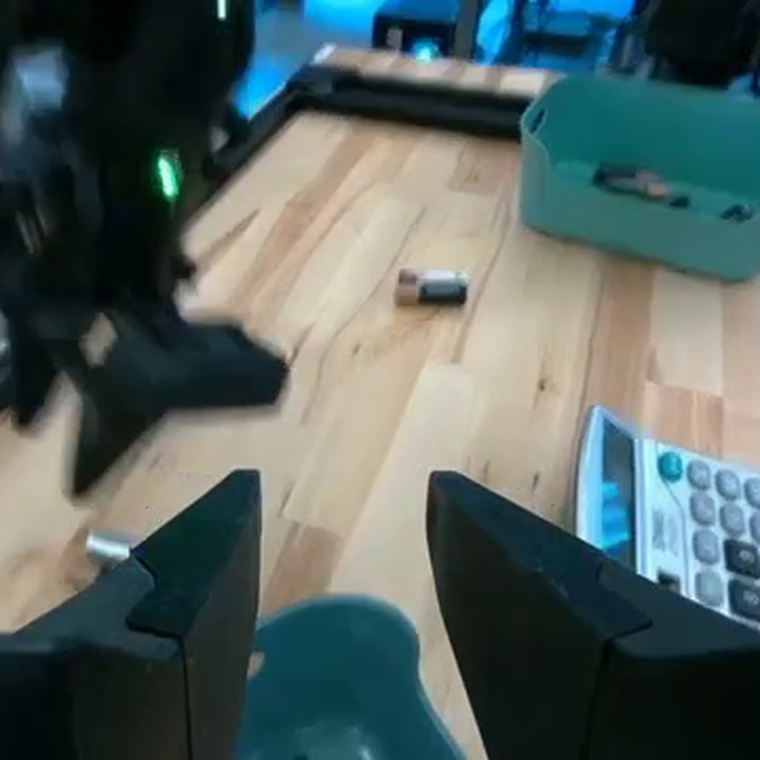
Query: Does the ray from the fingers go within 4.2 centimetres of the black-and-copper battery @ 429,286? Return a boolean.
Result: False
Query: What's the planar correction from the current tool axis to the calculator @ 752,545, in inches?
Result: Right: 8.0 inches, then down: 4.7 inches.
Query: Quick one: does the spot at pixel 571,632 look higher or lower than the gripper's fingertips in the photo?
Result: Lower.
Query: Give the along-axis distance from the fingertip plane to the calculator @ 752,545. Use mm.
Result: 170 millimetres.
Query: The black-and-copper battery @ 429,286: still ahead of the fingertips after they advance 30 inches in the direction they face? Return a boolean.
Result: False
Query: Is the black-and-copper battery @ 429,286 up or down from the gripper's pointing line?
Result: Down.
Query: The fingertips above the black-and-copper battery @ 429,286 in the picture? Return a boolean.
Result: False.
